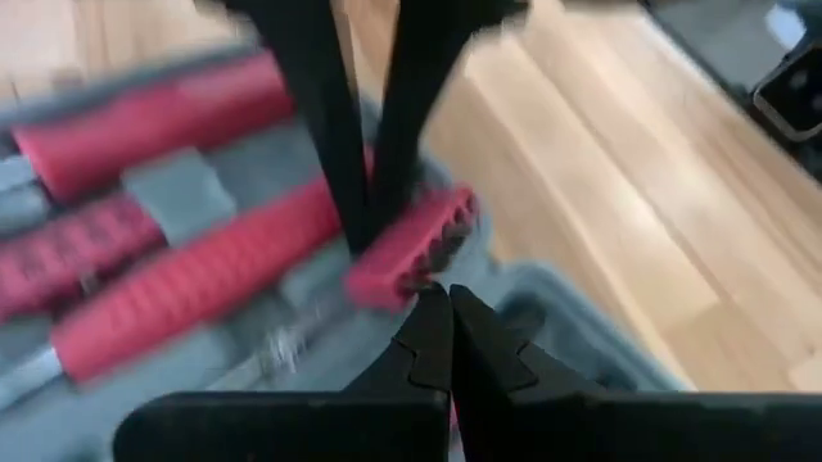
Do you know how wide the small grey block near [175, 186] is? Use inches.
The small grey block near [175, 186] has a width of 0.9 inches.

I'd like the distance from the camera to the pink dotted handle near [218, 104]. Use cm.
The estimated depth of the pink dotted handle near [218, 104] from the camera is 14.2 centimeters.

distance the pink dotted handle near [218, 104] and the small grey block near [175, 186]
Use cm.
distance from the pink dotted handle near [218, 104] to the small grey block near [175, 186] is roughly 3.4 centimeters

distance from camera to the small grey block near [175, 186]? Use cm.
The small grey block near [175, 186] has a depth from the camera of 12.8 centimeters.

